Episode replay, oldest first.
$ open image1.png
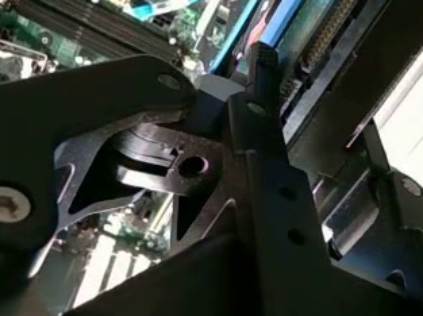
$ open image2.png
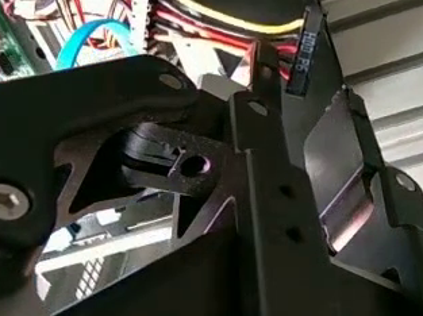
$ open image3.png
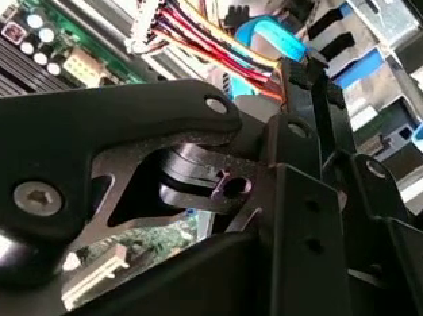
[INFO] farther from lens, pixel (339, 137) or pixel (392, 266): Pixel (339, 137).
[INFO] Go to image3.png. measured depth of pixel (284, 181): 9.5 cm.
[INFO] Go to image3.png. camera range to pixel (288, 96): 14.1 cm.
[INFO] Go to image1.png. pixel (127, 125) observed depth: 10.0 cm.
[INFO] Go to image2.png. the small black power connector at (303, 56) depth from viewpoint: 14.1 cm.
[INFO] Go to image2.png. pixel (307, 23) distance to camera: 13.6 cm.
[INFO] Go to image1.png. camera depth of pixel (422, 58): 44.0 cm.
